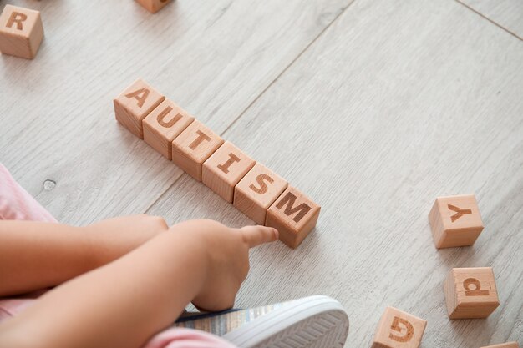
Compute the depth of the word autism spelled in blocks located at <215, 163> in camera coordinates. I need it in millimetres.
~817 mm.
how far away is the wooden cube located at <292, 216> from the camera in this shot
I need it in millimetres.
~800 mm.
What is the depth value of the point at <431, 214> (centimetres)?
~82.9 cm.
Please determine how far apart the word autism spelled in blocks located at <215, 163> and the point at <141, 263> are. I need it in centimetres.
~18.0 cm.
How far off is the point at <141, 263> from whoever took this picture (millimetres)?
~653 mm.
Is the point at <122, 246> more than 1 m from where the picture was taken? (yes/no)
No.
